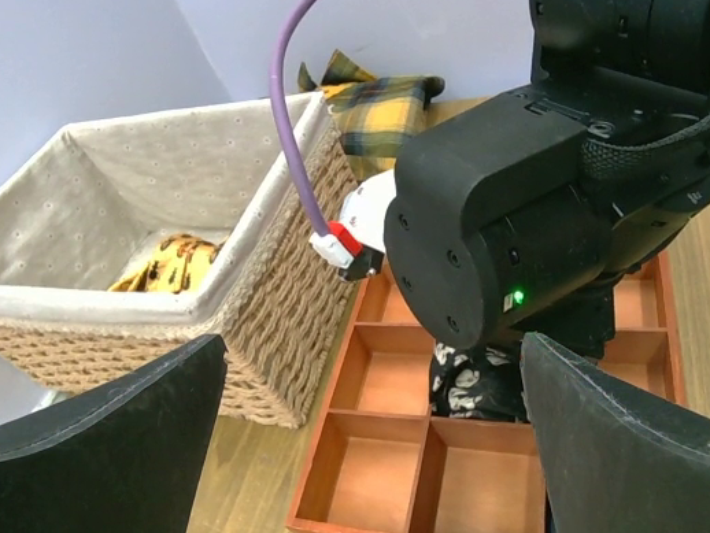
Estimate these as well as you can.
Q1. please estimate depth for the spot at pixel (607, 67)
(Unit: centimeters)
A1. 18.0 cm

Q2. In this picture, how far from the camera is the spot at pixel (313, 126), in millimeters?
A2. 482 mm

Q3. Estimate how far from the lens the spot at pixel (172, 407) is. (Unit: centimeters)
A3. 11.8 cm

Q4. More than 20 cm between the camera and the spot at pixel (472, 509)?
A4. yes

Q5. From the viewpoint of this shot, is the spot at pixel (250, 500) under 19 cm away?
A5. no

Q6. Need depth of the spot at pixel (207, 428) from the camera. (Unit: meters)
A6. 0.140 m

